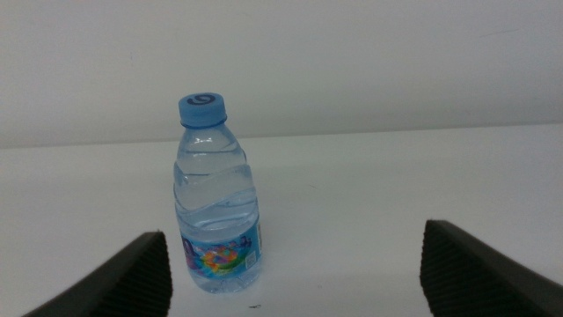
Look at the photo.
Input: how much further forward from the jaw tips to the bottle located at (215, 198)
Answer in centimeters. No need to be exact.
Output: 16 cm or so.
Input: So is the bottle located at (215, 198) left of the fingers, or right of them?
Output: Hmm, left.
